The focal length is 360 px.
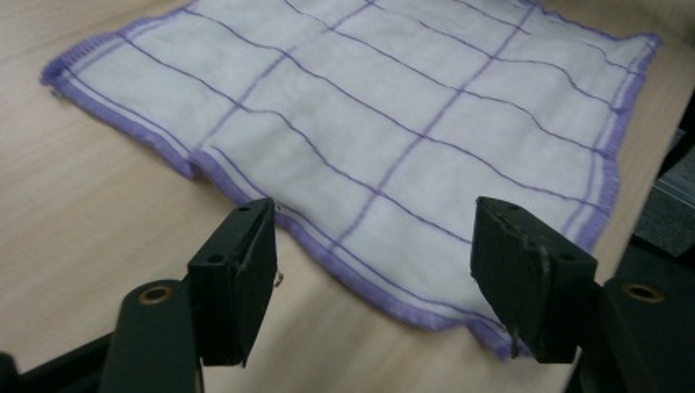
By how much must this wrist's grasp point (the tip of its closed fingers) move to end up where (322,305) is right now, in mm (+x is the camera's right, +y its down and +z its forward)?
(-19, 33, 19)

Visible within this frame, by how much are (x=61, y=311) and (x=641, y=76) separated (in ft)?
1.12

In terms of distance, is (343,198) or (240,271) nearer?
(240,271)

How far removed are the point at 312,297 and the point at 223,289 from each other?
0.07m

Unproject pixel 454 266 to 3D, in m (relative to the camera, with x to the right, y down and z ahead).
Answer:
(0.044, 0.029, 0.147)

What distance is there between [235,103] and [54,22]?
0.408ft

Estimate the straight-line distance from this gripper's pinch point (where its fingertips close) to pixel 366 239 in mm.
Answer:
37

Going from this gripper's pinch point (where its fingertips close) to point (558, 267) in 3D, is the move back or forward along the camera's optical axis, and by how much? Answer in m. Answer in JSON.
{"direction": "back", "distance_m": 0.047}

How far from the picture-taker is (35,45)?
0.19m

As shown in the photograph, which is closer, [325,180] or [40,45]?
[325,180]

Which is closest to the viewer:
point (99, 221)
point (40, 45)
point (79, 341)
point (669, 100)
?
point (79, 341)

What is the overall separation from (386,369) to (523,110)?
0.17 m

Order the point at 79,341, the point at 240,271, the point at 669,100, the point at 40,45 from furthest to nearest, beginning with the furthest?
the point at 669,100
the point at 40,45
the point at 79,341
the point at 240,271

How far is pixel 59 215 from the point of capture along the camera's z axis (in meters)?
0.14

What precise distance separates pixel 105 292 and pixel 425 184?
13.7 cm

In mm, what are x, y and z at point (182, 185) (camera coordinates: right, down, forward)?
(-72, -5, 154)

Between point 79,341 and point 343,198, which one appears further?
point 343,198

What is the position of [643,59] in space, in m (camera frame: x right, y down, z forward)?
(0.209, -0.097, 0.249)

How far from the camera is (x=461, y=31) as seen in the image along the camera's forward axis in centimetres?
24.6

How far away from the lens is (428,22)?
24.7 centimetres

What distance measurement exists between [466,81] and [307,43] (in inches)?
3.94

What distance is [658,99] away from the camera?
0.23 m

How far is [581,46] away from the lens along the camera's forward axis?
25.1cm

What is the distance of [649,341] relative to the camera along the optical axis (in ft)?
0.17

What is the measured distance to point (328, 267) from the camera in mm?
140

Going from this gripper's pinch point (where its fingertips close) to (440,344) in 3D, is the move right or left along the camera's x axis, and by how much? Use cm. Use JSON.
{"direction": "right", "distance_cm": 2.4}

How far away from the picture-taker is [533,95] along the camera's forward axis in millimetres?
216
